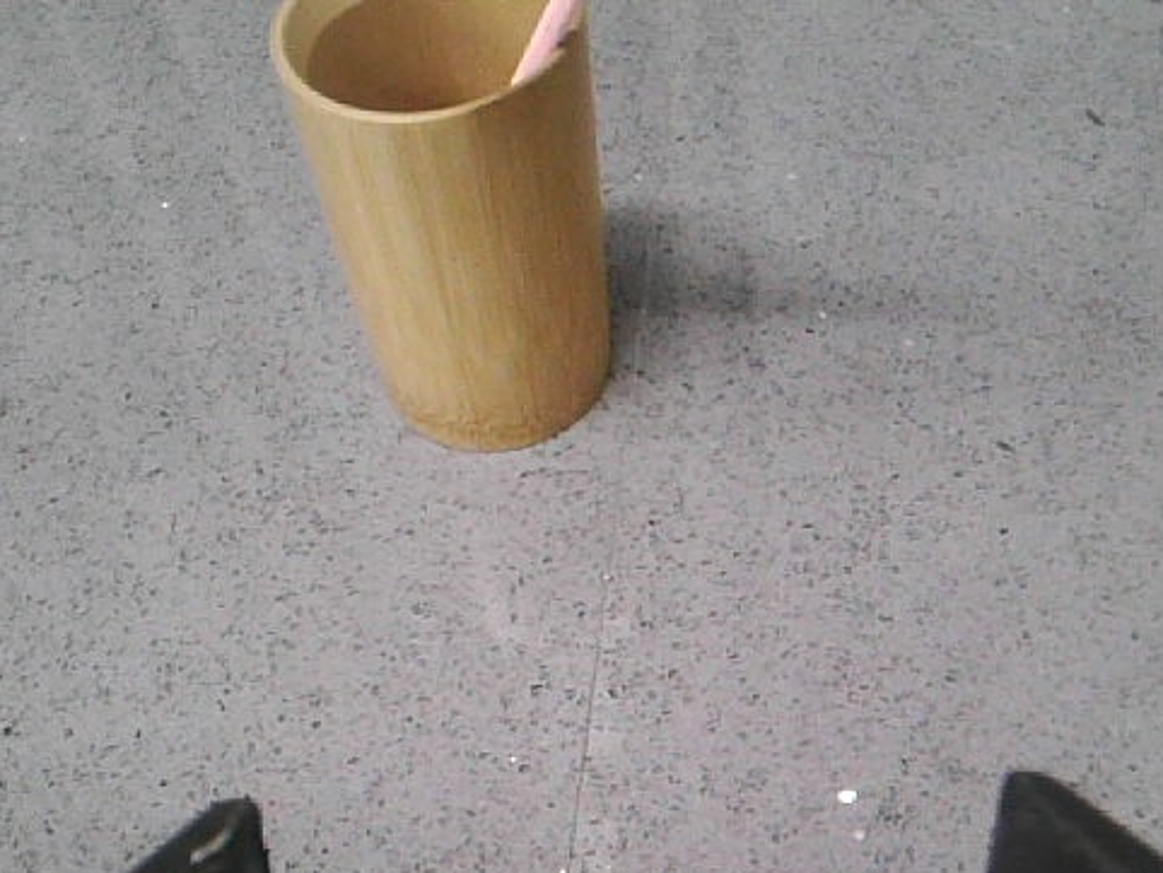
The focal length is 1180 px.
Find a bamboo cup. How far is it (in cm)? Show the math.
Position in the image: (462, 194)
Opposite edges: (331, 230), (603, 208)
Size in pixels = sqrt((603 - 331)^2 + (230 - 208)^2) = 273 px
Physical size: about 7.5 cm
Depth = focal length * physical size / size in pixels = 1180 * 7.5 / 273 = 32.4 cm
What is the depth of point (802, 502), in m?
0.373
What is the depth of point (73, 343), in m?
0.428
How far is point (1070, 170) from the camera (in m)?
0.452
